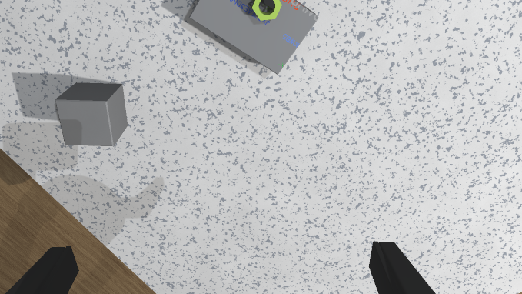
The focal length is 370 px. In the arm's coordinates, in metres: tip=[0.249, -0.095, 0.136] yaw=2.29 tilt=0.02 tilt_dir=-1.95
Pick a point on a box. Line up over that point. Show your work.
Box: at (242, 21)
Spot straight below the gripper: (242, 48)
Error right in the image ≈ 0.003 m
Error up in the image ≈ 0.026 m
Image right, in the arm's axes = (cos(yaw), sin(yaw)) = (cos(2.29), sin(2.29)) = (-0.659, 0.752)
Image up, in the arm's axes = (-sin(yaw), cos(yaw)) = (-0.752, -0.659)
Move = error right · image right + error up · image up = 0.003 · (-0.659, 0.752) + 0.026 · (-0.752, -0.659) = (-0.022, -0.015) m
New position = tip + move = (0.249, -0.095) + (-0.022, -0.015) = (0.227, -0.110) m
Length of the move = √((-0.022)² + (-0.015)²) = 0.027 m
Lined up before the move (within 0.02 m)? 0.027 ≥ 0.02, so no
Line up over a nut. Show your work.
Nut: at (271, 13)
Spot straight below the gripper: (242, 48)
Error right in the image ≈ 0.024 m
Error up in the image ≈ 0.033 m
Image right, in the arm's axes = (cos(yaw), sin(yaw)) = (cos(2.29), sin(2.29)) = (-0.659, 0.752)
Image up, in the arm's axes = (-sin(yaw), cos(yaw)) = (-0.752, -0.659)
Move = error right · image right + error up · image up = 0.024 · (-0.659, 0.752) + 0.033 · (-0.752, -0.659) = (-0.041, -0.004) m
New position = tip + move = (0.249, -0.095) + (-0.041, -0.004) = (0.208, -0.099) m
Length of the move = √((-0.041)² + (-0.004)²) = 0.041 m
Lined up before the move (within 0.02 m)? 0.041 ≥ 0.02, so no
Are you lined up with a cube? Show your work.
Cube: at (92, 114)
Spot straight below the gripper: (242, 48)
Error right in the image ≈ -0.121 m
Error up in the image ≈ -0.040 m
Image right, in the arm's axes = (cos(yaw), sin(yaw)) = (cos(2.29), sin(2.29)) = (-0.659, 0.752)
Image up, in the arm's axes = (-sin(yaw), cos(yaw)) = (-0.752, -0.659)
Move = error right · image right + error up · image up = -0.121 · (-0.659, 0.752) + (-0.040) · (-0.752, -0.659) = (0.110, -0.065) m
New position = tip + move = (0.249, -0.095) + (0.110, -0.065) = (0.359, -0.160) m
Length of the move = √(0.110² + (-0.065)²) = 0.128 m
Lined up (within 0.02 m)? 0.128 ≥ 0.02, so no
